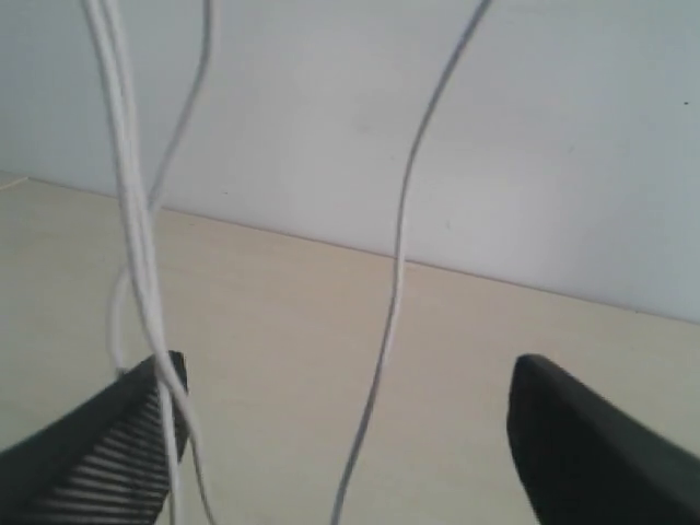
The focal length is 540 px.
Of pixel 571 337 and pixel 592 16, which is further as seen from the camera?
pixel 571 337

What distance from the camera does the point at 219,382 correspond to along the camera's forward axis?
380mm

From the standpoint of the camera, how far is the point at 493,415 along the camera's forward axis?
339 mm

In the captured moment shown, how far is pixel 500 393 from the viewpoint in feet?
1.159

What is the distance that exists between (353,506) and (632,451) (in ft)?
0.801

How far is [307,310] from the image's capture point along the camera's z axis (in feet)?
1.459

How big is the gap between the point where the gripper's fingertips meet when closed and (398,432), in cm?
23.1

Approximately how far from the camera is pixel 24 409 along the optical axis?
0.371 metres

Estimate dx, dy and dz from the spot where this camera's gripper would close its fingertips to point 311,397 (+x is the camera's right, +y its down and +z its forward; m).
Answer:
(-0.025, 0.073, 0.242)

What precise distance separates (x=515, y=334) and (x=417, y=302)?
3.20 inches

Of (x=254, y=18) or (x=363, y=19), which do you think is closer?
(x=363, y=19)

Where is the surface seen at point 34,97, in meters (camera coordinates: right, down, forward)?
(-0.378, -0.172, 0.655)

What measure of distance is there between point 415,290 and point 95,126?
42.4 cm

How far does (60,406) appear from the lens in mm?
372

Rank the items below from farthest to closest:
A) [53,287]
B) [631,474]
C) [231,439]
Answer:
[53,287] > [231,439] > [631,474]

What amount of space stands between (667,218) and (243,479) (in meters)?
0.325

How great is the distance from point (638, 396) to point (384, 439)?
163 mm

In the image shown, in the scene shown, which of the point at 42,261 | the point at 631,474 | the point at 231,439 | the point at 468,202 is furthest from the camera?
the point at 42,261

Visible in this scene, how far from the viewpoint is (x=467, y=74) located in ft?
1.289

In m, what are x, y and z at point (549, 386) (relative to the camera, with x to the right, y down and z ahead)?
(0.037, 0.027, 0.100)

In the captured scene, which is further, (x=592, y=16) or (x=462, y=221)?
(x=462, y=221)

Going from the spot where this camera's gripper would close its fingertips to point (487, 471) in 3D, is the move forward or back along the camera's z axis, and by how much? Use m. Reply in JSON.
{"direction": "forward", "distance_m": 0.185}

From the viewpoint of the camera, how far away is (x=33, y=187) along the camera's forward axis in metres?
0.712

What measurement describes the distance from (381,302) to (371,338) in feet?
0.148

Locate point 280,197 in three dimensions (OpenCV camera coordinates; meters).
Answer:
(-0.068, -0.044, 0.538)

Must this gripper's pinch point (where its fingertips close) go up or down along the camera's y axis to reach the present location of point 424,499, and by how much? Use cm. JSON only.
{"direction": "down", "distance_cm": 10.8}

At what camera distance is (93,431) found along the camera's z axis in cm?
8.2
